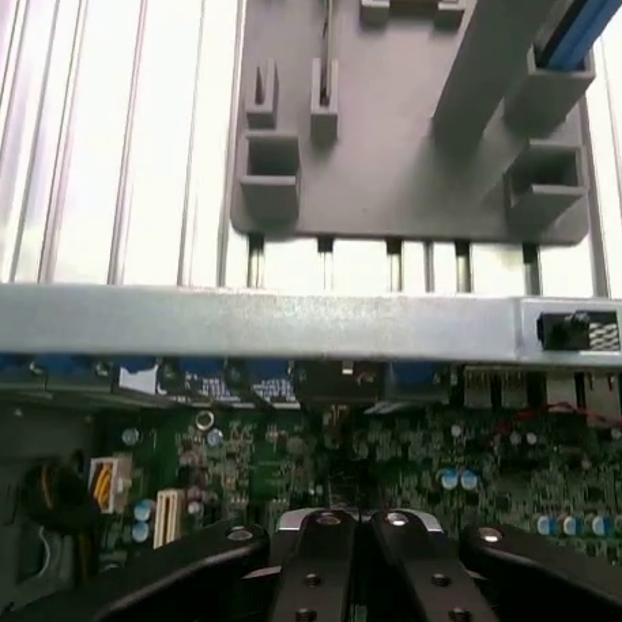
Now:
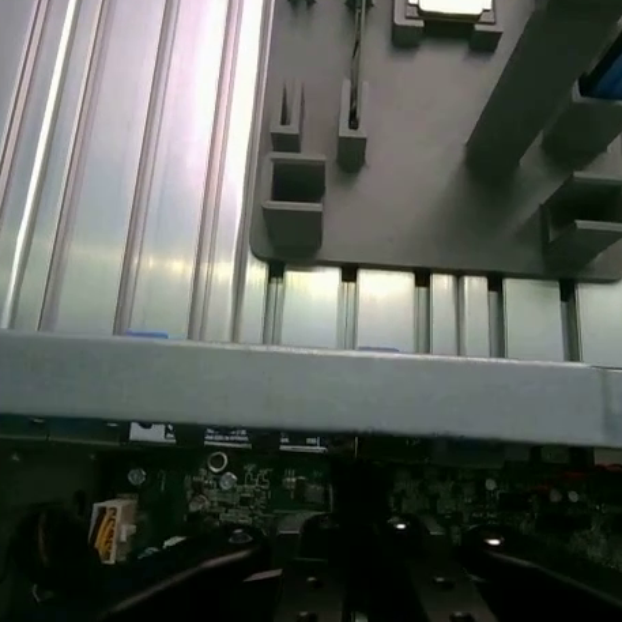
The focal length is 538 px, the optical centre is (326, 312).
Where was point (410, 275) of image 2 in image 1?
[382, 243]
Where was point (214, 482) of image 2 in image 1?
[202, 439]
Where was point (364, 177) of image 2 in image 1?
[337, 152]
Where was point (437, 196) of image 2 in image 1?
[406, 168]
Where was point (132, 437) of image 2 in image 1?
[122, 383]
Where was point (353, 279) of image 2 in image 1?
[329, 249]
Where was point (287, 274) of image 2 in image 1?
[267, 246]
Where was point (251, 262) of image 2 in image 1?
[232, 235]
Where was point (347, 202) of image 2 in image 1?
[322, 176]
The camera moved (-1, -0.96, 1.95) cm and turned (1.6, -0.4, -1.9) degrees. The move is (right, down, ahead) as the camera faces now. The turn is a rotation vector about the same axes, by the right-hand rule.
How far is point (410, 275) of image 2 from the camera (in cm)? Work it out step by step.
Match in image 1: (382, 243)
Lens distortion: small
With the camera's turn undone = (382, 243) rotated by (-1.6, 0.4, 1.9) degrees = (388, 260)
Shift in x = 388 - 410 = -22 px
Pixels from centre = 388 - 326 = 62 px
Depth = (focal length · move right - pixels from centre · move ahead) / shift = (538 · (-1) - 62 · 1.95) / (-22) = (-538 - 120.9) / (-22) = -658.9 / (-22) = 29.9 cm
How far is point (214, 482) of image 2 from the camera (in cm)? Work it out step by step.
Match in image 1: (202, 439)
Lens distortion: small
With the camera's turn undone = (202, 439) rotated by (-1.6, 0.4, 1.9) degrees = (201, 451)
Shift in y = 451 - 482 = -31 px
Pixels from centre = 451 - 312 = 139 px
Depth = (focal length · move down - pixels from centre · move ahead) / shift = (538 · (-0.96) - 139 · 1.95) / (-31) = (-516.48 - 271.05) / (-31) = -787.53 / (-31) = 25.4 cm
